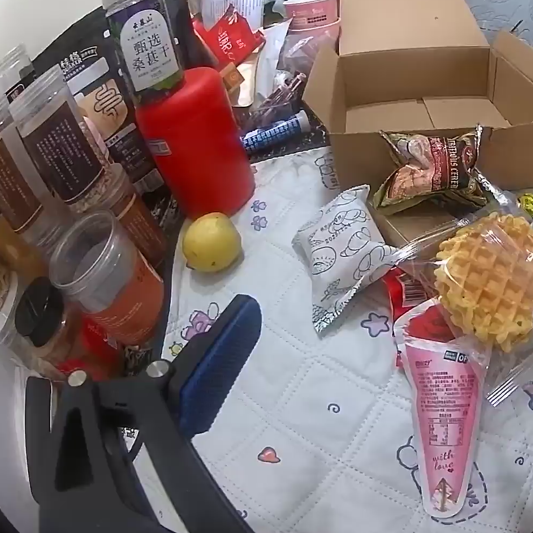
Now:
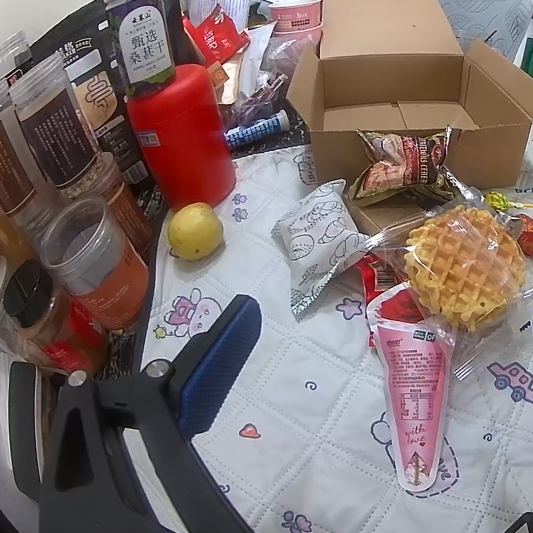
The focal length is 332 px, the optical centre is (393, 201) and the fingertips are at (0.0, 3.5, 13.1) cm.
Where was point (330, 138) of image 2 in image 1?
[351, 141]
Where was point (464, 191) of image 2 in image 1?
[498, 196]
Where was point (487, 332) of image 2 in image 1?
[524, 354]
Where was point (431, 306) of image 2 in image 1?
[463, 326]
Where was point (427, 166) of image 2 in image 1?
[457, 170]
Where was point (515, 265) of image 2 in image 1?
out of view
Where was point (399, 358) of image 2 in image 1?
[428, 380]
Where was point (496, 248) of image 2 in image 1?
out of view
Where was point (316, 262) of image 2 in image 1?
[339, 277]
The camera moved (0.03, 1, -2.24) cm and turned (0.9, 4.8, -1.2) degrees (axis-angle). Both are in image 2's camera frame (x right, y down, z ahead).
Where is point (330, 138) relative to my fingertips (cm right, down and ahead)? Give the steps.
In image 1: (351, 141)
Lens distortion: small
With the camera's turn undone = (351, 141) rotated by (-0.9, -4.8, 1.2) degrees = (324, 144)
Shift in x = 324 - 330 = -6 px, too small to triangulate
Depth by eye ≈ 30.3 cm
Right of the camera ≈ -5.9 cm
Down from the camera ≈ -5.9 cm
From the fingertips = (right, down, depth) - fingertips = (-5.9, -5.9, 30.3) - (0.0, 3.5, 13.1) = (-5.9, -9.4, 17.2) cm
Between the fingers? no
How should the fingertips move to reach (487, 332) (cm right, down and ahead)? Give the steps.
In image 1: (524, 354)
Lens distortion: too large to triangulate
Depth by eye ≈ 21.3 cm
Right of the camera ≈ 6.6 cm
Down from the camera ≈ 9.2 cm
From the fingertips = (right, down, depth) - fingertips = (6.6, 9.2, 21.3) - (0.0, 3.5, 13.1) = (6.6, 5.7, 8.2) cm
Between the fingers? no
